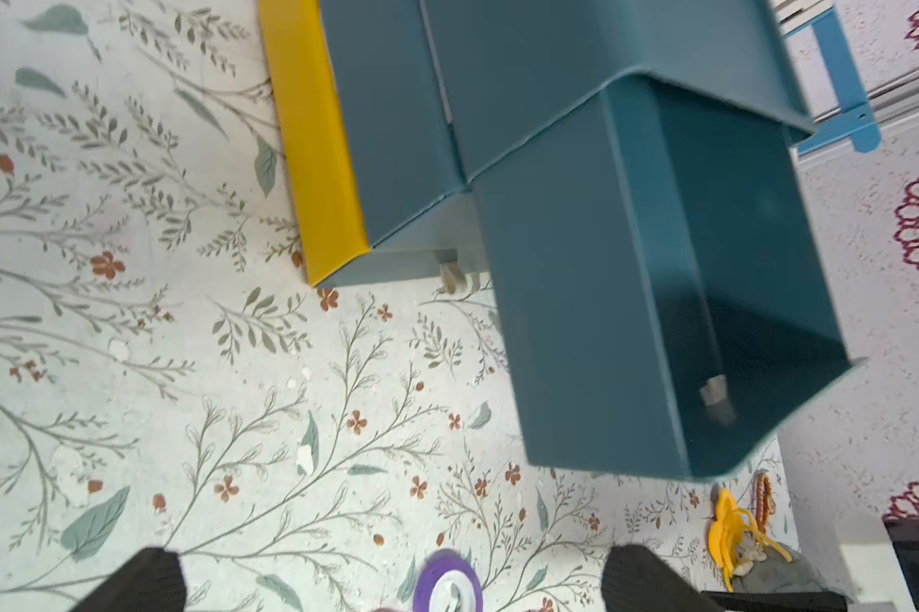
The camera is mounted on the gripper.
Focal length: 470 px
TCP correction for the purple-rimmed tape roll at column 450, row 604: right by 30 mm; down by 220 mm
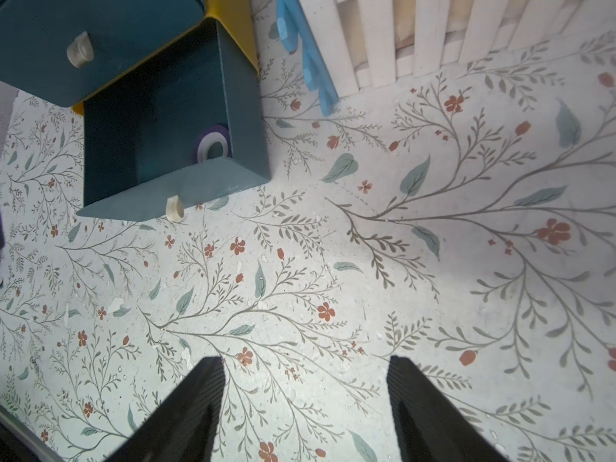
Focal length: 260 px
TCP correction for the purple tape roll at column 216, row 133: left by 96 mm; up by 47 mm
